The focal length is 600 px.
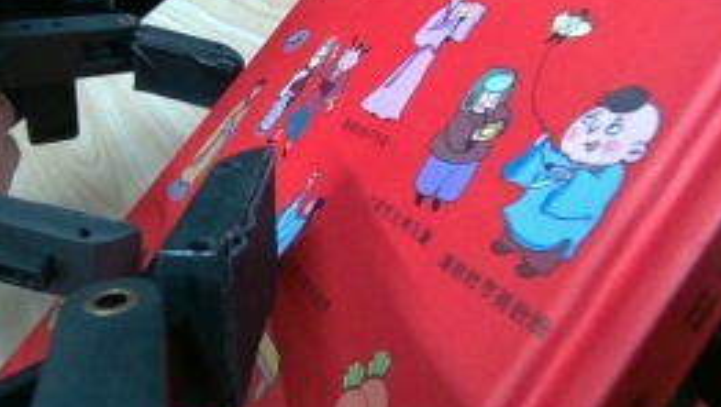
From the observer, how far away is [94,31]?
0.675 feet

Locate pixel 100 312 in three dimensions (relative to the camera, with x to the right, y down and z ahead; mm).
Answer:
(-28, 12, 66)

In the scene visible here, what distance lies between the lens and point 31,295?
25.9 cm

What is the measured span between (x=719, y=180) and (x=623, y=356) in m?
0.02

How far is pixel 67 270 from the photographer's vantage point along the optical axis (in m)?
0.14

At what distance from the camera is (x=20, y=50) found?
0.19 metres

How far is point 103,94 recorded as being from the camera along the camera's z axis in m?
0.33

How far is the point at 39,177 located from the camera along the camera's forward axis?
309mm

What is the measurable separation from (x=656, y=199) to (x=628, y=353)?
0.049ft

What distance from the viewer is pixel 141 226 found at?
18.9cm

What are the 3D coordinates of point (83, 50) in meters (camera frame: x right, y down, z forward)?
(-0.099, -0.055, 0.208)

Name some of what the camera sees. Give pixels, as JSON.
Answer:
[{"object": "book", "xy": [604, 169]}]

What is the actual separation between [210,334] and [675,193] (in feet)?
0.17

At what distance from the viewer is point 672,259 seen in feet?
0.19
